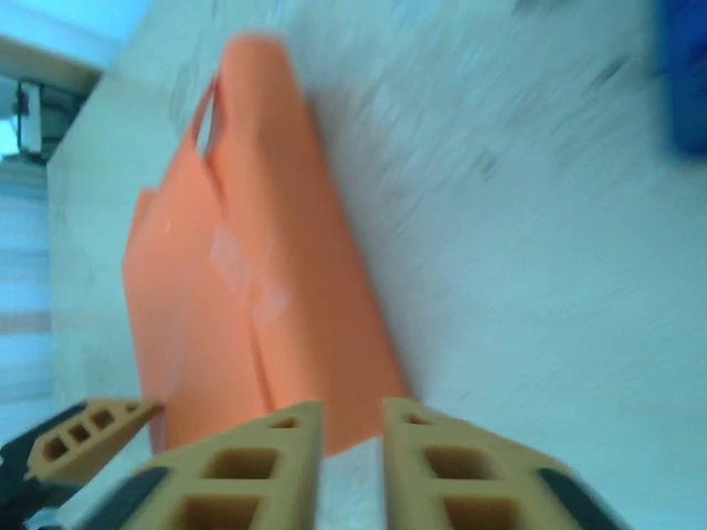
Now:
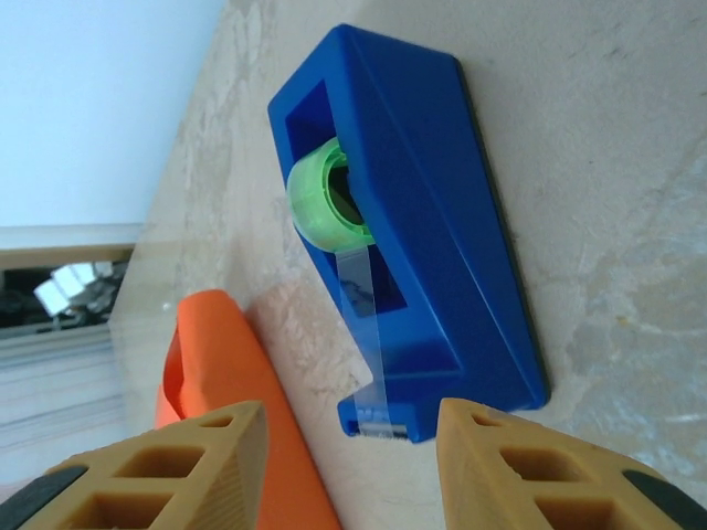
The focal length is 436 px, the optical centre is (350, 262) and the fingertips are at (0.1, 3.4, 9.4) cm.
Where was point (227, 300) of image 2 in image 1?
[287, 64]
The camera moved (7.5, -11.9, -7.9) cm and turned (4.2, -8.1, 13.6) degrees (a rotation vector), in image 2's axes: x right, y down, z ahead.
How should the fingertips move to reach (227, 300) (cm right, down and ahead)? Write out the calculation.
Match in image 1: (287, 64)
Lens distortion: small
Corrected for the turn = (287, 64) rotated by (-4.2, 8.1, -13.6) degrees = (310, 116)
Disparity in y = 116 - 300 = -184 px
Pixels from centre = 116 - 262 = -146 px
Depth = (focal length · move down - pixels from centre · move ahead) / disparity = (436 · (-11.9) - (-146) · (-7.9)) / (-184) = (-5188.4 - 1153.4) / (-184) = -6341.8 / (-184) = 34.5 cm
Right of the camera = (x - centre x) · depth / focal length = (227 - 350) · 34.5 / 436 = -9.7 cm
Down from the camera = (y - centre y) · depth / focal length = (300 - 262) · 34.5 / 436 = 3.0 cm
Offset = (right, down, depth) - fingertips = (-9.7, 3.0, 34.5) - (0.1, 3.4, 9.4) = (-9.8, -0.4, 25.1) cm
If I closed now, would that point be between the fingertips? no
